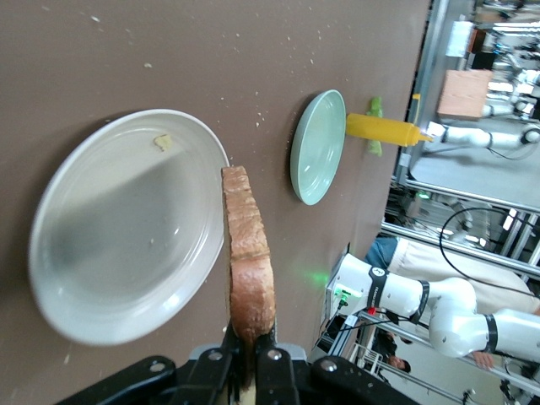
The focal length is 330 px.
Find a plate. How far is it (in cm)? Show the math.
Position in the image: (126, 219)
Edges: (119, 343), (134, 113)
Span in the image = sqrt((134 - 119)^2 + (343 - 113)^2) = 230 px
Actual span: about 19.1 cm
Depth = focal length * actual span / span in the image = 330 * 19.1 / 230 = 27.4 cm
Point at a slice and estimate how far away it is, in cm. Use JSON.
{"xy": [247, 262], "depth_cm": 13.6}
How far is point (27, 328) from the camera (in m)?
0.231
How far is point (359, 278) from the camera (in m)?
0.988
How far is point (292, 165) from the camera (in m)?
0.512
